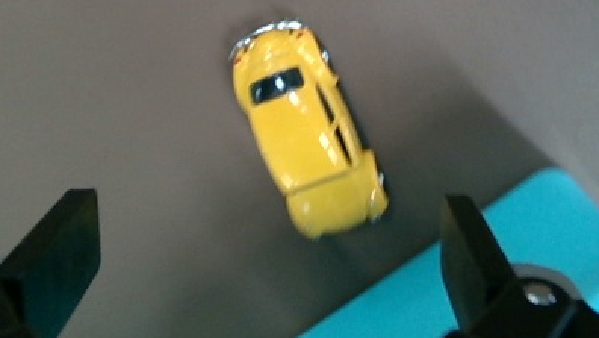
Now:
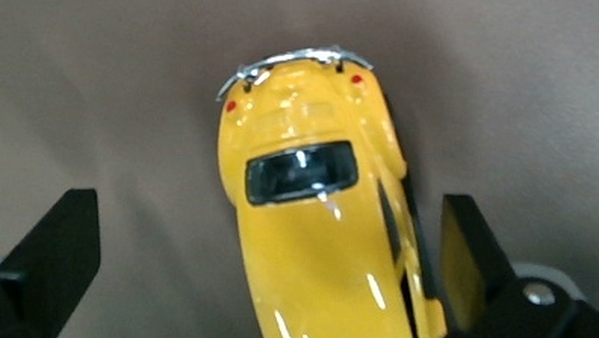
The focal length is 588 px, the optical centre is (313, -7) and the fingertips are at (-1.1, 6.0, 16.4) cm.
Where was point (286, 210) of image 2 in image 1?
[271, 106]
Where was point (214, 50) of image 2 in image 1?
[219, 28]
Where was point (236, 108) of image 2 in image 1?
[240, 61]
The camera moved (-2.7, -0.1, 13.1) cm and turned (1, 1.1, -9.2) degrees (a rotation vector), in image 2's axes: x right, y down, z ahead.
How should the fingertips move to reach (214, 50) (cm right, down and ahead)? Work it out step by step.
Same point in image 1: (219, 28)
Lens distortion: small
With the camera's turn undone = (219, 28) rotated by (-1, -1.1, 9.2) degrees = (202, 22)
Parallax in y = 22 - 50 = -28 px
Pixels from centre = 22 - (-7) = 29 px
Depth = (focal length * move down - pixels from centre * move ahead) / parallax = (588 * (-0.1) - 29 * 13.1) / (-28) = (-58.8 - 379.9) / (-28) = -438.7 / (-28) = 15.7 cm
Right of the camera = (x - centre x) * depth / focal length = (214 - 313) * 15.7 / 588 = -2.6 cm
Down from the camera = (y - centre y) * depth / focal length = (50 - (-7)) * 15.7 / 588 = 1.5 cm
Offset = (right, down, depth) - fingertips = (-2.6, 1.5, 15.7) - (-1.1, 6.0, 16.4) = (-1.5, -4.5, -0.7) cm
If I closed now, would that point be between the fingertips? no
